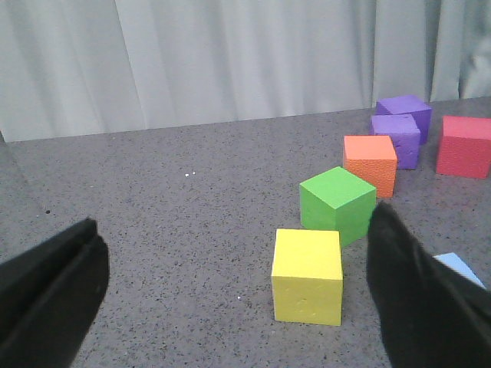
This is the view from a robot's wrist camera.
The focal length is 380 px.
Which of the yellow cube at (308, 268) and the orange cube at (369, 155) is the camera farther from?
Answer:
The orange cube is further away.
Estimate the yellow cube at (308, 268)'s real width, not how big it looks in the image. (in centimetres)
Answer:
roughly 5.9 centimetres
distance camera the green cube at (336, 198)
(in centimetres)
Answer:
Close to 40.3 centimetres.
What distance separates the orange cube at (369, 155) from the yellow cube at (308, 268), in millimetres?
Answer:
Somewhere around 205 millimetres.
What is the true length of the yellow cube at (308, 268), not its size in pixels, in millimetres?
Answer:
Somewhere around 84 millimetres.
